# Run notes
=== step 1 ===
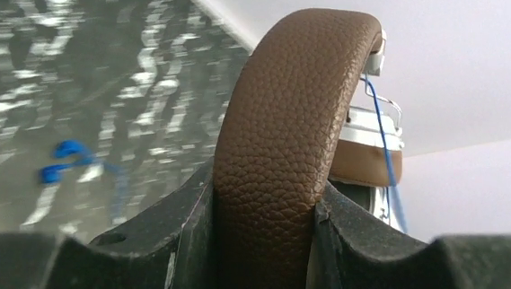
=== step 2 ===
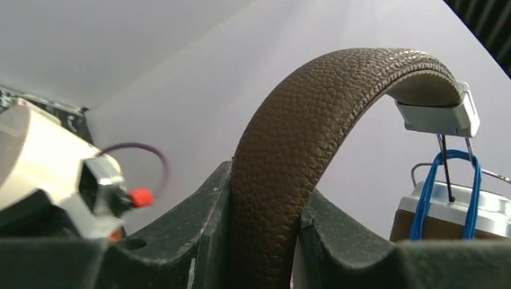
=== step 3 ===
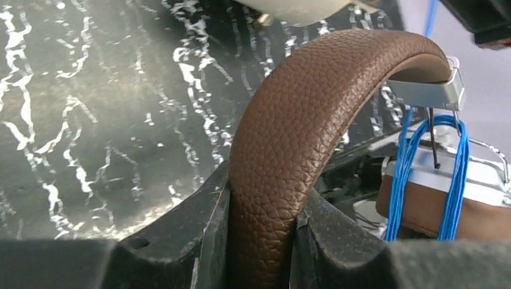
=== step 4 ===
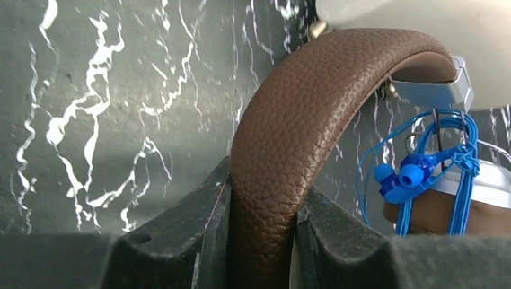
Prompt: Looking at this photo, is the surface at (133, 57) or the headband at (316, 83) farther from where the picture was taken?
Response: the surface at (133, 57)

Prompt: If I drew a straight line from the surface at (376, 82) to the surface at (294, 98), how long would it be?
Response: approximately 2.4 centimeters

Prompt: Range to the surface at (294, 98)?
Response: approximately 10.5 centimeters

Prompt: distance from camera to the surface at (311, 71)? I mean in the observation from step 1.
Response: approximately 10.9 centimeters

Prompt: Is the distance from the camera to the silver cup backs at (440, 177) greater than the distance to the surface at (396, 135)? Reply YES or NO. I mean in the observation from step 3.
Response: NO

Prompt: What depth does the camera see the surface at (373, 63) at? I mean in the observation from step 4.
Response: approximately 10.7 centimeters

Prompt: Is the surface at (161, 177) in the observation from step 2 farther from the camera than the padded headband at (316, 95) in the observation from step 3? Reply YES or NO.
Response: YES

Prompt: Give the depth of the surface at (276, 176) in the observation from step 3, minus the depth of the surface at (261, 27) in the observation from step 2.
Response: -93.0 centimeters

